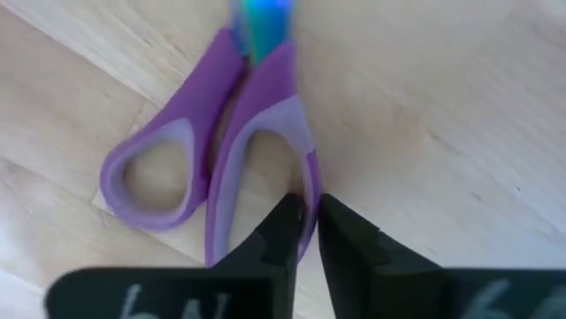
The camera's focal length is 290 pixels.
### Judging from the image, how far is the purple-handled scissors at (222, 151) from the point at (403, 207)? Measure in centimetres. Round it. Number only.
7

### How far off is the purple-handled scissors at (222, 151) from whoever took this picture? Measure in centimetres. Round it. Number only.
9

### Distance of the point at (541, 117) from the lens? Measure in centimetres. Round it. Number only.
10

